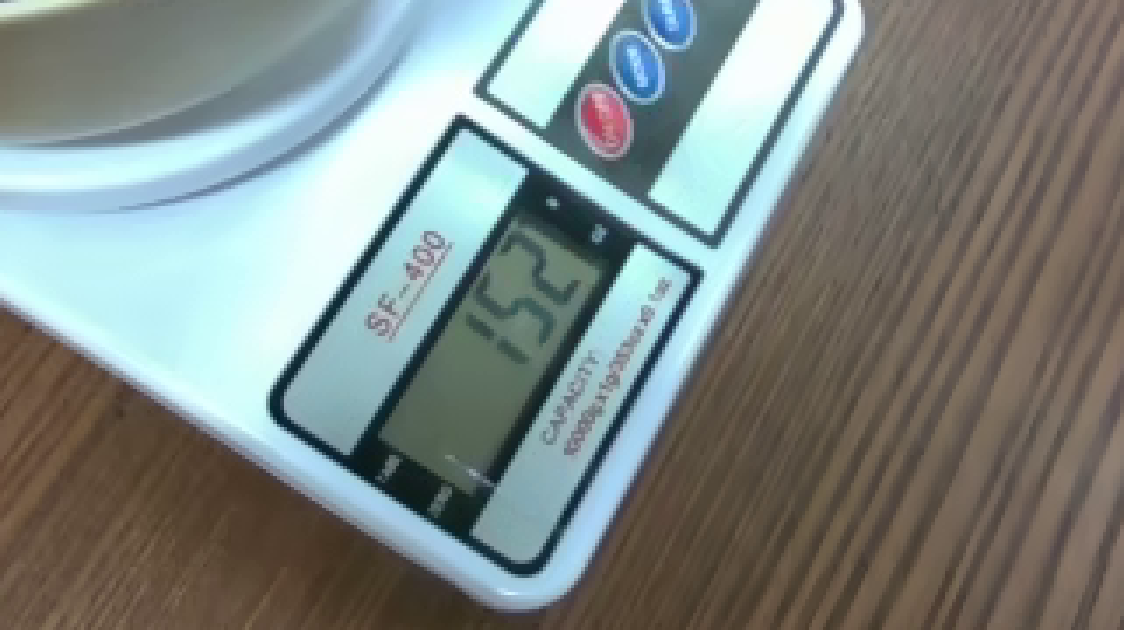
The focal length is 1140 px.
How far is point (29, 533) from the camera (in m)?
0.208
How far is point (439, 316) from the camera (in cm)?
20.7
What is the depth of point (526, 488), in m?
0.202
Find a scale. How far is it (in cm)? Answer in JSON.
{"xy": [404, 260], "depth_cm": 20.8}
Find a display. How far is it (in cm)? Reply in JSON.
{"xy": [460, 407], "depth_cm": 20.3}
